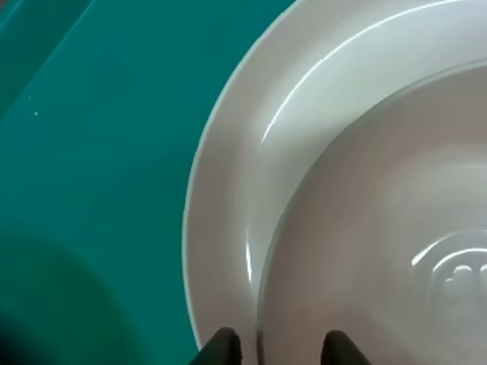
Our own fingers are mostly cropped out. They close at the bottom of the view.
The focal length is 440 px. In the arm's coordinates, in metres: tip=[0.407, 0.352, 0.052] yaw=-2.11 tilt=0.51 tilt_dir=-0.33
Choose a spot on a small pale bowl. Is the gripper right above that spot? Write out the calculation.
Small pale bowl: at (460, 262)
Spot straight below the gripper: (292, 319)
Error right in the picture: about 0.050 m
Error up in the picture: about 0.017 m
Picture right, in the arm's axes = (cos(yaw), sin(yaw)) = (cos(-2.11), sin(-2.11)) = (-0.513, -0.858)
Picture up, in the arm's axes = (-sin(yaw), cos(yaw)) = (0.858, -0.513)
Move = error right * picture right + error up * picture up = 0.050 * (-0.513, -0.858) + 0.017 * (0.858, -0.513) = (-0.011, -0.052) m
New position = tip + move = (0.407, 0.352) + (-0.011, -0.052) = (0.396, 0.300) m
Distance to move = sqrt((-0.011)^2 + (-0.052)^2) = 0.053 m
Lined up (within 0.02 m)? 0.053 >= 0.02, so no
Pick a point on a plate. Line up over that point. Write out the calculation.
Plate: at (222, 183)
Spot straight below the gripper: (292, 319)
Error right in the picture: about -0.022 m
Error up in the picture: about 0.041 m
Picture right, in the arm's axes = (cos(yaw), sin(yaw)) = (cos(-2.11), sin(-2.11)) = (-0.513, -0.858)
Picture up, in the arm's axes = (-sin(yaw), cos(yaw)) = (0.858, -0.513)
Move = error right * picture right + error up * picture up = -0.022 * (-0.513, -0.858) + 0.041 * (0.858, -0.513) = (0.046, -0.002) m
New position = tip + move = (0.407, 0.352) + (0.046, -0.002) = (0.453, 0.350) m
Distance to move = sqrt(0.046^2 + (-0.002)^2) = 0.046 m
Lined up before the move (within 0.02 m)? 0.046 >= 0.02, so no
